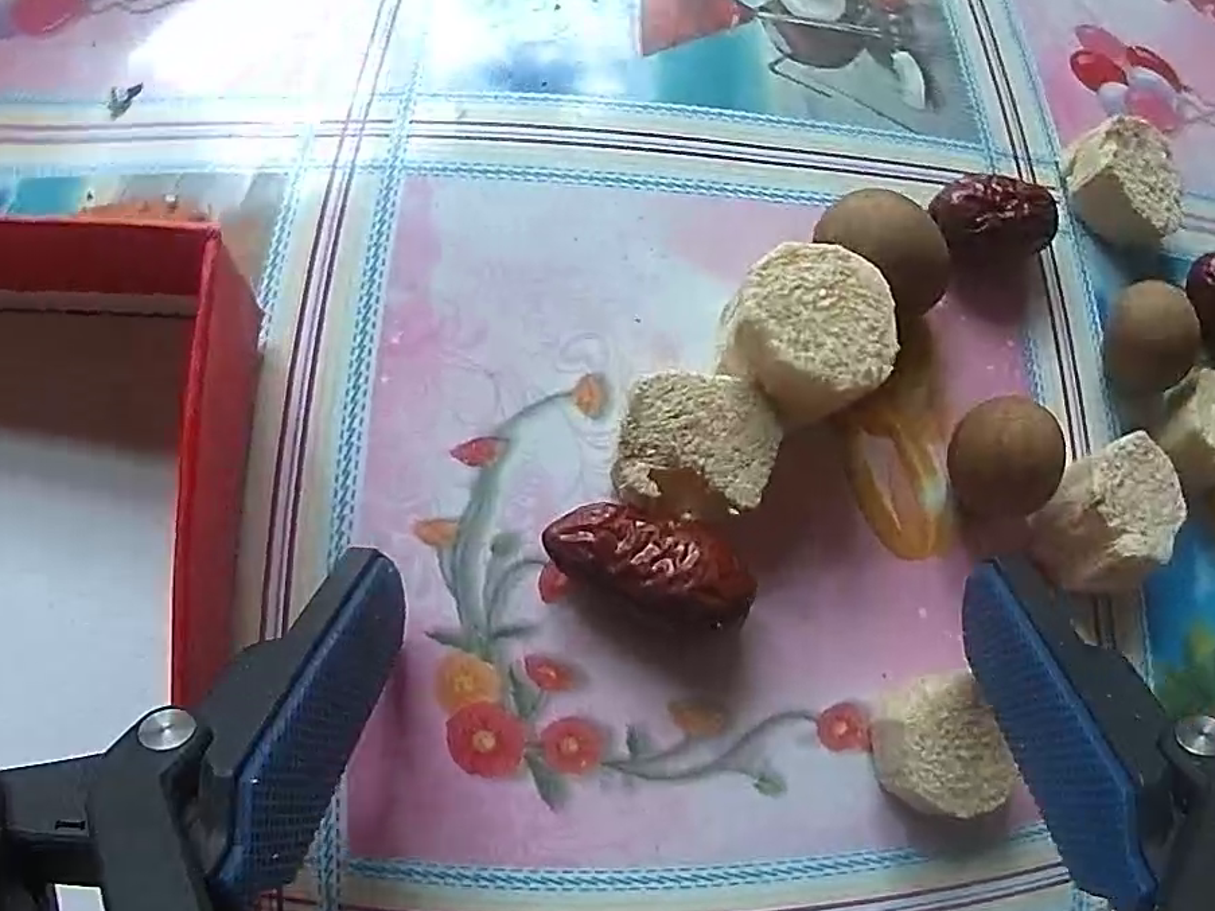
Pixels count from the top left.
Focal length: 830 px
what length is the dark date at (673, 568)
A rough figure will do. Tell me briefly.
Maybe 3 cm.
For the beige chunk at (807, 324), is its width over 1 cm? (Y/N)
Y
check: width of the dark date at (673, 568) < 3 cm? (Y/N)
Y
